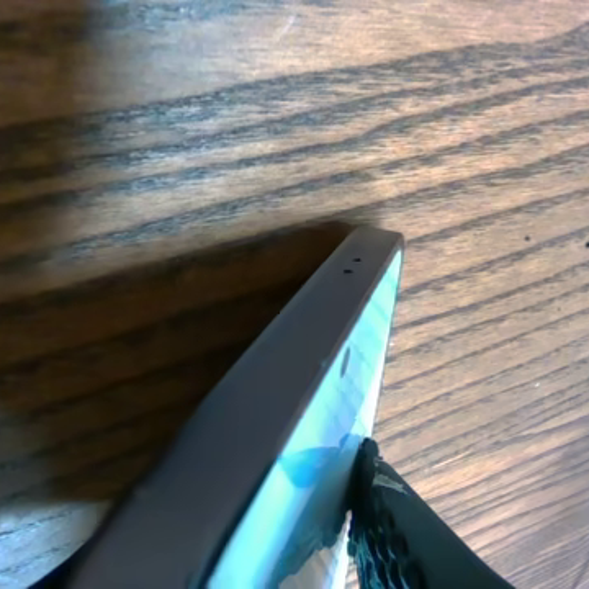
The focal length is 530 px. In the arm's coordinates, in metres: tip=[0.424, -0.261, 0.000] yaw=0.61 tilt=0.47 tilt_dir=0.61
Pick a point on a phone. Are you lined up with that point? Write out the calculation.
Phone: at (296, 368)
Where the gripper would land: (256, 454)
Gap right in the picture ≈ -0.004 m
Gap up in the picture ≈ 0.034 m
Picture right, in the arm's axes = (cos(yaw), sin(yaw)) = (cos(0.61), sin(0.61)) = (0.820, 0.573)
Picture up, in the arm's axes = (-sin(yaw), cos(yaw)) = (-0.573, 0.820)
Move = gap right × picture right + gap up × picture up = -0.004 × (0.820, 0.573) + 0.034 × (-0.573, 0.820) = (-0.023, 0.026) m
Target = tip + move = (0.424, -0.261) + (-0.023, 0.026) = (0.401, -0.235) m
Distance to move = √((-0.023)² + 0.026²) = 0.035 m
Lined up (within 0.02 m)? 0.035 ≥ 0.02, so no
